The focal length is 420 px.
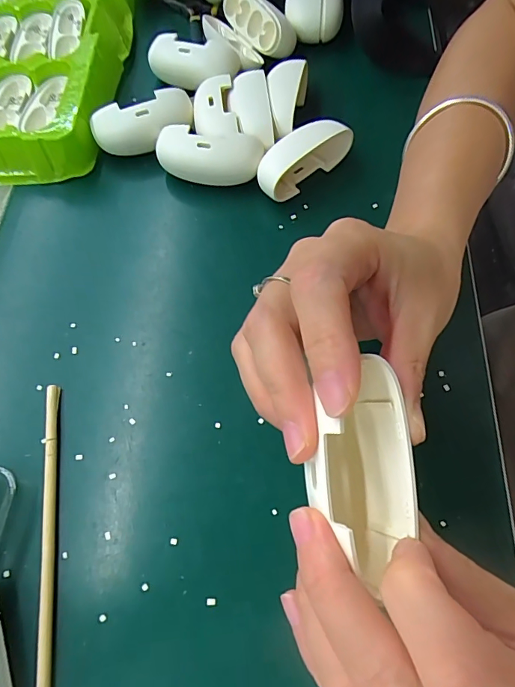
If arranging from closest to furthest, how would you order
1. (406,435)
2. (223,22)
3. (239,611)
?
(406,435) → (239,611) → (223,22)

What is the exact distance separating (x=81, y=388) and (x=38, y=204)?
0.137 meters

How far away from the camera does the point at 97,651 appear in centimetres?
18.2

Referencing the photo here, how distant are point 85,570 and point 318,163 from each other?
271mm

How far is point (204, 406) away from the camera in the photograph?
222 millimetres

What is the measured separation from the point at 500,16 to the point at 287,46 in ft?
0.466

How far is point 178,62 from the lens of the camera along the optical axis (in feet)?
0.993

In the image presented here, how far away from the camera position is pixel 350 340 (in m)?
0.116

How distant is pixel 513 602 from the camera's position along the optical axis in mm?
124

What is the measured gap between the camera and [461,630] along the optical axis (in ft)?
0.299

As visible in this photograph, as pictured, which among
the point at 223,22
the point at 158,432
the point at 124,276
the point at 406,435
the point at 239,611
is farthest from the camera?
the point at 223,22

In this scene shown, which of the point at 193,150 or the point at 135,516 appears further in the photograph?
the point at 193,150

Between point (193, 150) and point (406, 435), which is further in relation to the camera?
point (193, 150)

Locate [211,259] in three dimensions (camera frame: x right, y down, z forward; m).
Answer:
(-0.029, -0.053, 0.264)

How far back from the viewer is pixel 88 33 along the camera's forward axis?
30.6 cm

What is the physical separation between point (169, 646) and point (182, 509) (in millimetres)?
55

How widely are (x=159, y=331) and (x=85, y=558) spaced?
0.390 feet

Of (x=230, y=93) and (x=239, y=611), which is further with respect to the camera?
(x=230, y=93)

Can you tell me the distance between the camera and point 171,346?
0.237 metres

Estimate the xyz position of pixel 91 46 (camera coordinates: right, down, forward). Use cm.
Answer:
(-11.7, -21.0, 29.6)

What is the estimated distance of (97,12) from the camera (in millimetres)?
318

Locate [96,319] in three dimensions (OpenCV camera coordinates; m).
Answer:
(-0.094, -0.014, 0.246)

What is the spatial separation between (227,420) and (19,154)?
8.62 inches
